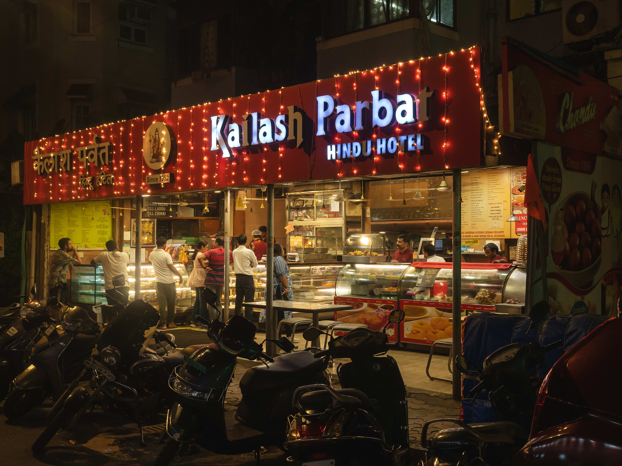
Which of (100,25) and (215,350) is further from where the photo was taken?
(100,25)

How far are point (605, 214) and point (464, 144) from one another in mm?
3378

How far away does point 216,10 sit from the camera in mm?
18797

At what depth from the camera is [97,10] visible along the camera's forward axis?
870 inches

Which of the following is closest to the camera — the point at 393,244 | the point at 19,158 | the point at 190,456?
the point at 190,456

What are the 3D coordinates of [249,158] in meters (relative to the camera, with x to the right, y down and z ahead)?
(-1.05, -1.27, 9.20)

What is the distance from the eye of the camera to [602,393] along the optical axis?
92.0 inches

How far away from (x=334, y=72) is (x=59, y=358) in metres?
10.9

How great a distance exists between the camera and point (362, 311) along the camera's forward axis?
10.3 m

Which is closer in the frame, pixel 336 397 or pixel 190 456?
pixel 336 397

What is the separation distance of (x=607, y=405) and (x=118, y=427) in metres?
5.35

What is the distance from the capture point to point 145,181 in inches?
439

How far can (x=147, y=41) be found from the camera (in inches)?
914

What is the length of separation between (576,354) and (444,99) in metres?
4.91

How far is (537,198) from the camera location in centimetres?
628

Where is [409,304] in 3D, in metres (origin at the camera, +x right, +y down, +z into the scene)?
(1.78, 1.29, 9.71)

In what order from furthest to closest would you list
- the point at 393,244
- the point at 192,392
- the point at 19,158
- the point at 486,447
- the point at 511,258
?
1. the point at 19,158
2. the point at 393,244
3. the point at 511,258
4. the point at 192,392
5. the point at 486,447

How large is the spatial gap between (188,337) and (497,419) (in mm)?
8771

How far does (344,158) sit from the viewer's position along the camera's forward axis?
25.9ft

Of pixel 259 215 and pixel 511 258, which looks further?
pixel 259 215

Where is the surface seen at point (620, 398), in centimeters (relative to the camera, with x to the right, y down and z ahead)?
(131, 70, 229)

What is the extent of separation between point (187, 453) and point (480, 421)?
2867 millimetres

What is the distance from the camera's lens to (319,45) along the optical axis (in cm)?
1486
